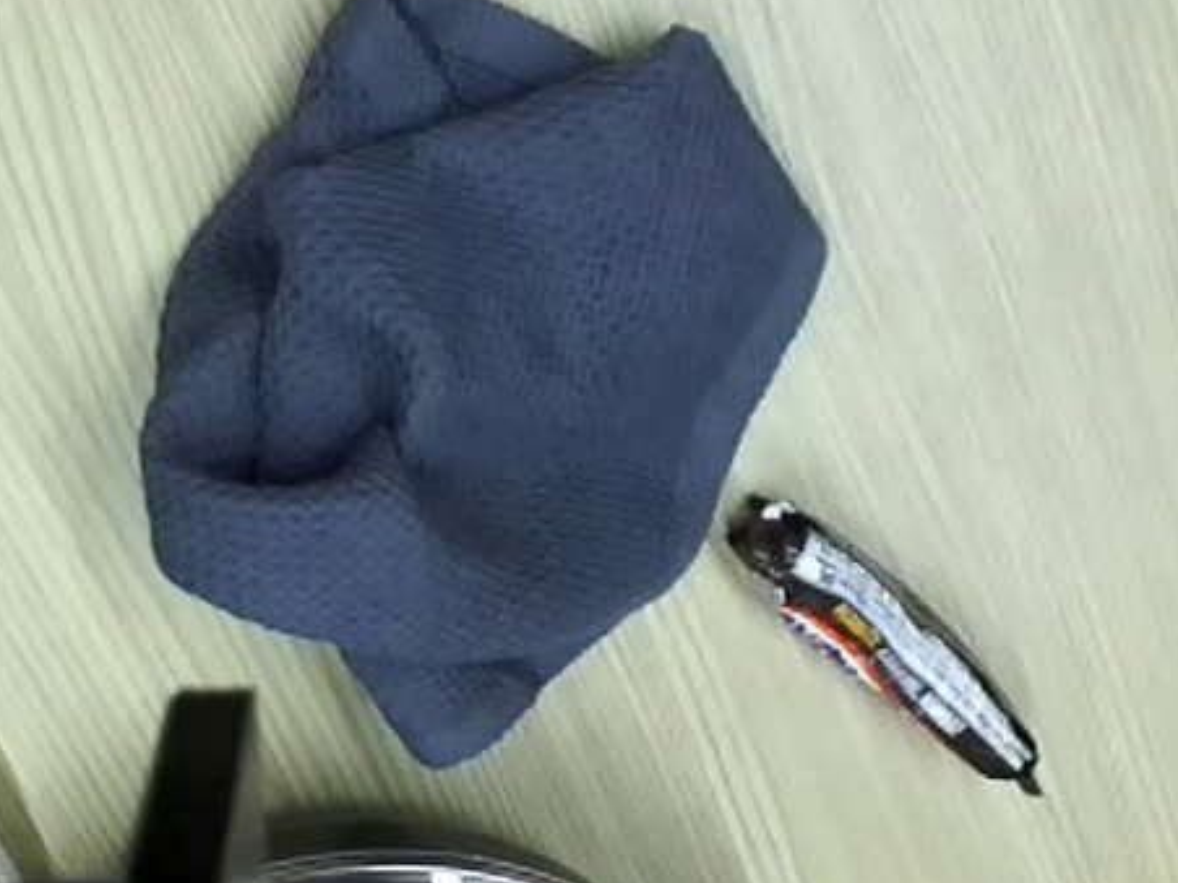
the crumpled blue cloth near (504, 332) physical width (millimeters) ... 178
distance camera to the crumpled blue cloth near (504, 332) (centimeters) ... 52
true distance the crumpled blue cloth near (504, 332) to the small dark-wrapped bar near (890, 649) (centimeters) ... 17
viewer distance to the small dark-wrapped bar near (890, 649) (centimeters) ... 60
